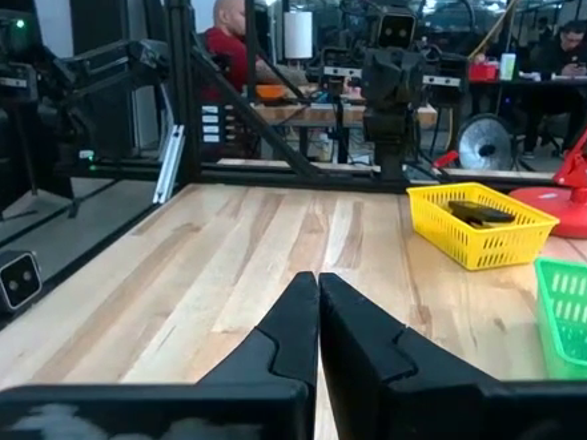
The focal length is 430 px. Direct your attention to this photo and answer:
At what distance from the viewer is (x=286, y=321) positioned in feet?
0.26

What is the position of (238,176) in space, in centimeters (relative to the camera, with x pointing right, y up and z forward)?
(-9.9, 7.9, 78.4)

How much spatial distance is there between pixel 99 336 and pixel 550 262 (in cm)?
40.6

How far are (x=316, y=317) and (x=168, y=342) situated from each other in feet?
1.06

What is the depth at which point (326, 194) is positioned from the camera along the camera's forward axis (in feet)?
2.42

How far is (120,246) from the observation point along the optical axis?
0.54 metres

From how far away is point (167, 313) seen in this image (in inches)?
16.18

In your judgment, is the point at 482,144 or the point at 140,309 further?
the point at 482,144

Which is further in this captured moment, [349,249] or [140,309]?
[349,249]

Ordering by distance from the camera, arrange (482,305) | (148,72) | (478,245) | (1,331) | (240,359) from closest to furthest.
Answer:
(240,359), (1,331), (482,305), (478,245), (148,72)

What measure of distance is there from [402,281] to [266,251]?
166 mm

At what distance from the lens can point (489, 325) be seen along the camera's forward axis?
398 millimetres

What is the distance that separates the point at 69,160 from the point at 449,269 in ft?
2.36

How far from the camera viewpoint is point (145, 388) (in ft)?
0.12

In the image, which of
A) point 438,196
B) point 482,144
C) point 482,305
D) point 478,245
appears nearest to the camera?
point 482,305

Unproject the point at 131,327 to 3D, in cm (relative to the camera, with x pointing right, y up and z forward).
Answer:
(-14.8, -9.8, 39.0)

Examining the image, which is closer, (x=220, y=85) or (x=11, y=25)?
(x=11, y=25)

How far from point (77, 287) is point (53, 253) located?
2.29 meters

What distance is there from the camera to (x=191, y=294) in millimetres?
442

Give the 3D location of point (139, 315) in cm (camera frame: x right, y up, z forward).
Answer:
(-14.6, -9.1, 40.6)

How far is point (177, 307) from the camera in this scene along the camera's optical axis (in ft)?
1.38

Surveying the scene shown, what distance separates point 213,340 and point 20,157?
3.43m

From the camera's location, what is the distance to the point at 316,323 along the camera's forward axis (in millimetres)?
77
